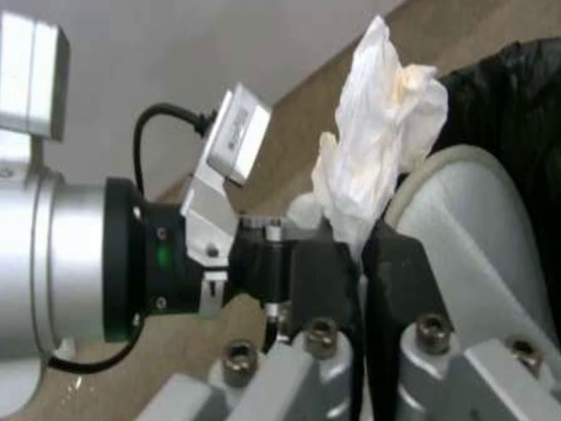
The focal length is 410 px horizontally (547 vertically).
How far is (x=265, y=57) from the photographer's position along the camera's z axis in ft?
2.583

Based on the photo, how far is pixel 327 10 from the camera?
803 millimetres

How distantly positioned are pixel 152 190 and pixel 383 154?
735mm

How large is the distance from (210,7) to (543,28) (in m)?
0.637

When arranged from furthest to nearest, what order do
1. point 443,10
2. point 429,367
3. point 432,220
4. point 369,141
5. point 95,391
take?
point 443,10, point 95,391, point 432,220, point 369,141, point 429,367

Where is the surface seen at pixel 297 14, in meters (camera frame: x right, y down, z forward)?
(0.034, -0.275, 0.776)

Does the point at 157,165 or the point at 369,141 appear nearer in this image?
the point at 369,141

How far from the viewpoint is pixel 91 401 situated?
0.727 m

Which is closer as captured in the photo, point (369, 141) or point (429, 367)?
point (429, 367)

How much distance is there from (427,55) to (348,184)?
2.566 feet

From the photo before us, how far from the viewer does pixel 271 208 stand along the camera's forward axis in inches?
30.16

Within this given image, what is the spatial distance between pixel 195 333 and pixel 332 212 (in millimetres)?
621

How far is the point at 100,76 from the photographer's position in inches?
26.26

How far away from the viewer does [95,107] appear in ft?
2.252

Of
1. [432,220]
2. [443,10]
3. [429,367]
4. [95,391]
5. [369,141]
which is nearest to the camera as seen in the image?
[429,367]

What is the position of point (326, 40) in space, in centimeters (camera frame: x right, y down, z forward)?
(9.4, -25.7, 83.3)

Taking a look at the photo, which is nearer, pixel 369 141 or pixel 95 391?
pixel 369 141

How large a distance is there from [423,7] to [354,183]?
87.5cm

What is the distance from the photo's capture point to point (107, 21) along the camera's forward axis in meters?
0.635

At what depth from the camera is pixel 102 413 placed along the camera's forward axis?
71.1 centimetres

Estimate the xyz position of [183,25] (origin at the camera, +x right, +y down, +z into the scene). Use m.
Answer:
(-0.156, -0.226, 0.689)

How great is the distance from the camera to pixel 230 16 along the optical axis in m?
0.718

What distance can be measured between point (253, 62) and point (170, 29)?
161 millimetres
